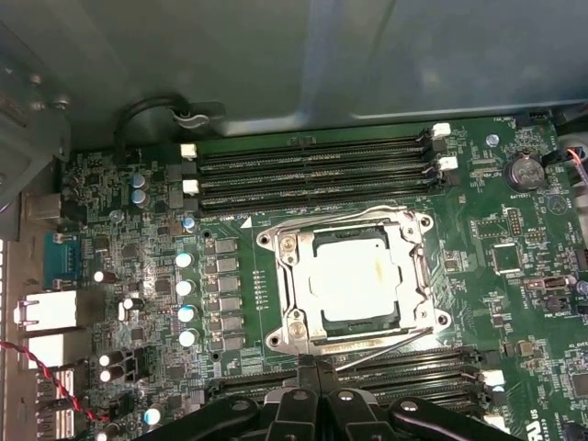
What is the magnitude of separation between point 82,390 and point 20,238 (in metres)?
0.081

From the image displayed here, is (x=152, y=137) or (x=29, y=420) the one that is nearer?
(x=29, y=420)

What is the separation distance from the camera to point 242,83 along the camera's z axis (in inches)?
6.74

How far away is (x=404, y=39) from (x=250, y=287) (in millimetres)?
140

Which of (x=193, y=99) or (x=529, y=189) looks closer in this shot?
(x=193, y=99)

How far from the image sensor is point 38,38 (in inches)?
5.00

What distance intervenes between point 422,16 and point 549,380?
0.654 feet

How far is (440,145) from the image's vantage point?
20.1 centimetres

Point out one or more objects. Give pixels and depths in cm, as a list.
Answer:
- cpu cover [414, 271]: 20.0 cm

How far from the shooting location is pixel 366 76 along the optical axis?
0.174 meters

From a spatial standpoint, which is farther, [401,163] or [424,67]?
[401,163]

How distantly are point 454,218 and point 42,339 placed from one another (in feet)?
0.727

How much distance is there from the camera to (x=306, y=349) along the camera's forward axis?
0.194 metres

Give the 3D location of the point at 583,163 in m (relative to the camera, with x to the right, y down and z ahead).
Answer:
(0.189, -0.040, 0.235)

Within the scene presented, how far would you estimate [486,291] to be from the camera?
0.206m

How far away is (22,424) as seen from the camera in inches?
6.30

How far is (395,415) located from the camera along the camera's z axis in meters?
0.104

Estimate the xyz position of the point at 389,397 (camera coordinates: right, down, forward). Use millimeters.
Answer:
(50, 90, 189)
